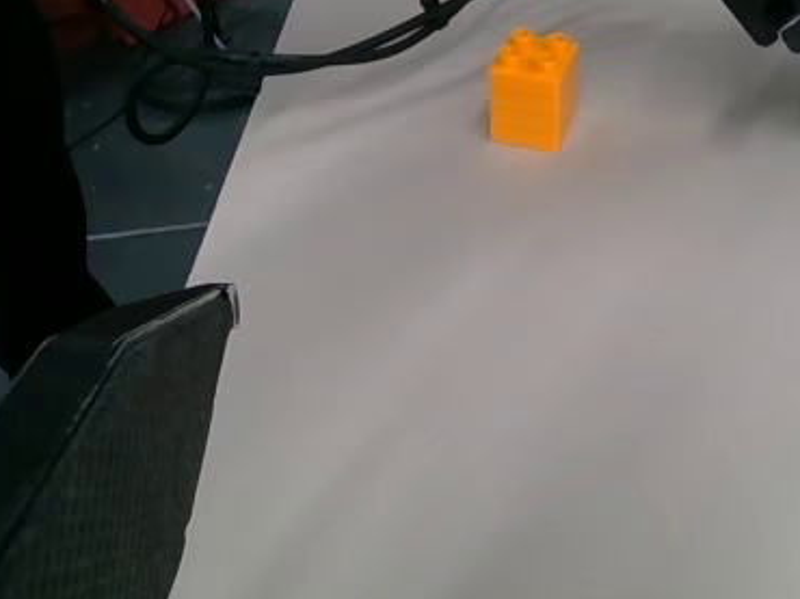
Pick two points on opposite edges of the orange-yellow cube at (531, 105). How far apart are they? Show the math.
Real size ≈ 4.6 cm
Endpoints: (529, 147), (536, 32)
Size in pixels = √((536 − 529)² + (147 − 32)²) = 115 px
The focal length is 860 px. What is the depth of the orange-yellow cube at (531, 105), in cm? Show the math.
Depth = focal length × real size / size in pixels = 860 × 4.6 / 115 = 34.4 cm
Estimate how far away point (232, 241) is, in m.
0.320
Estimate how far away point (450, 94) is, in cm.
38.6
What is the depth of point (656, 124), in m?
0.365
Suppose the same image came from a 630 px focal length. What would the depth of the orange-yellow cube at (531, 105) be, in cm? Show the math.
Depth = focal length × real size / size in pixels = 630 × 4.6 / 115 = 25.2 cm
